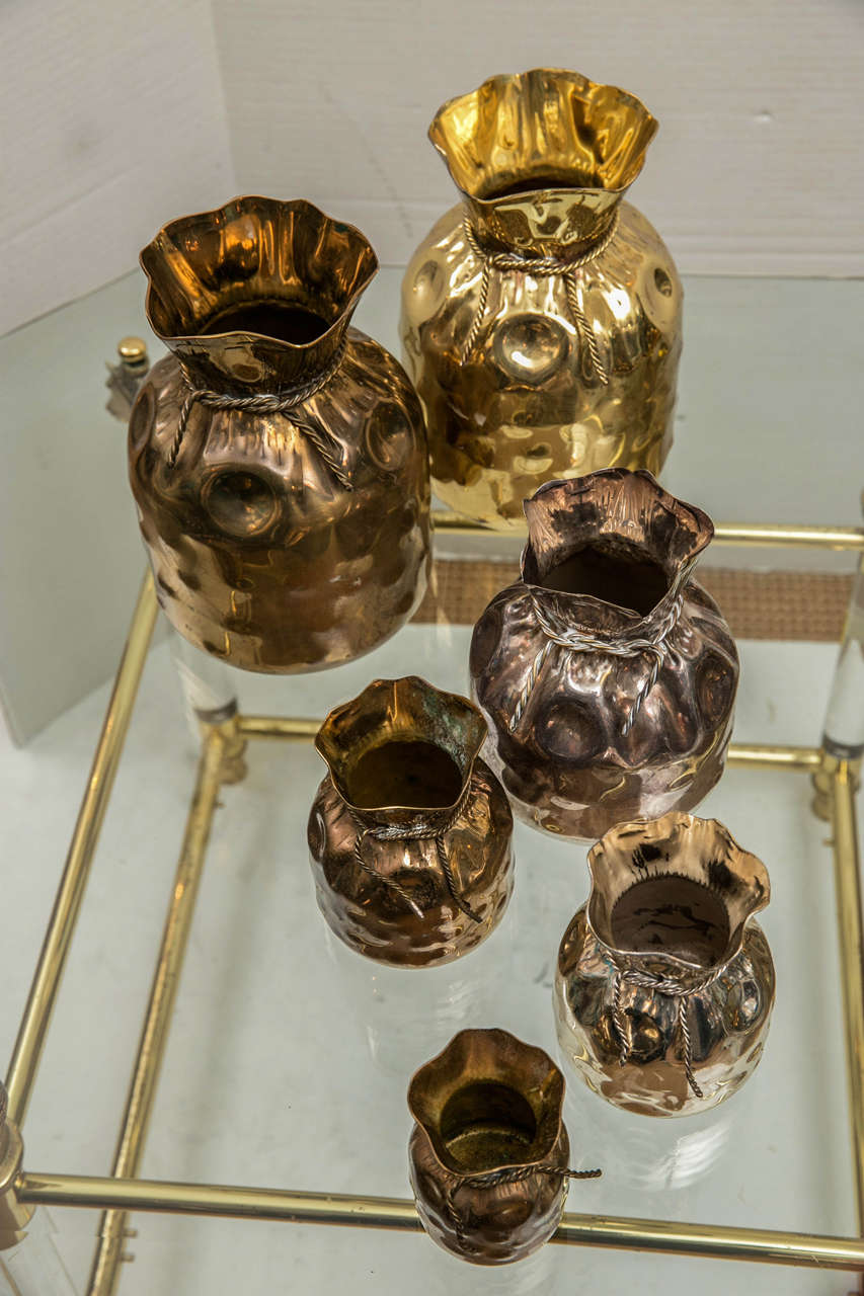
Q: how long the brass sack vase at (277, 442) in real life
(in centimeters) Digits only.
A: 26.0
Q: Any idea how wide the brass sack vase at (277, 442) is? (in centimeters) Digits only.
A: 15.9
